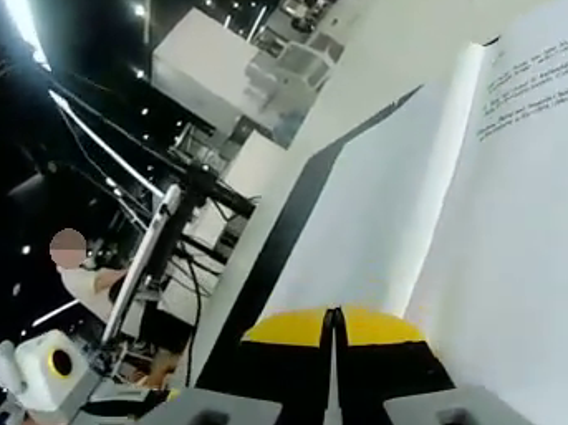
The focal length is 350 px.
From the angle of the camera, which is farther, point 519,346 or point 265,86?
point 265,86

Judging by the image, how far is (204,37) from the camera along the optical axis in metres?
4.248

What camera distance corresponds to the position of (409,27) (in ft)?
1.233

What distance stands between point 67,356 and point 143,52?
193.12 inches

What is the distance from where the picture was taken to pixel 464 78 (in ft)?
0.571

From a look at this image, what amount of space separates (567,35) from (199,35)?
16.138 ft

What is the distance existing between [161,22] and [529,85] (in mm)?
4948

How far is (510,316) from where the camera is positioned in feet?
0.281

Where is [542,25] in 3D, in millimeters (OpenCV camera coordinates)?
(128, -89, 120)

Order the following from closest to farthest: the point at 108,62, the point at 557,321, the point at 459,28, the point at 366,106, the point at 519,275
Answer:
the point at 557,321
the point at 519,275
the point at 459,28
the point at 366,106
the point at 108,62

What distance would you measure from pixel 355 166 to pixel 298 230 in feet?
0.297

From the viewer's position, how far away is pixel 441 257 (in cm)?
13.1

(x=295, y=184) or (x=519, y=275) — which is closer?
(x=519, y=275)

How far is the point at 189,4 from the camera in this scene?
163.65 inches

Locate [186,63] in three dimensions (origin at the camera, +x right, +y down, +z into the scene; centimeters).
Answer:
(-131.8, -188.0, 413.8)

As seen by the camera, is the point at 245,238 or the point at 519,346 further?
the point at 245,238

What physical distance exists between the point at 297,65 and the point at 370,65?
9.646ft

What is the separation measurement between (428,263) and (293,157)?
466 millimetres

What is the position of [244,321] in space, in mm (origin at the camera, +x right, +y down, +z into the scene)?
(-42, 113, 347)

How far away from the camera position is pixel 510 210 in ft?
0.344

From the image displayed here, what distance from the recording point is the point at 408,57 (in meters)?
0.326

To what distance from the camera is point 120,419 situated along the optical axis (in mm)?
227

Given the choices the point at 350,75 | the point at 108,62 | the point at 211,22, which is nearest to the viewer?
the point at 350,75
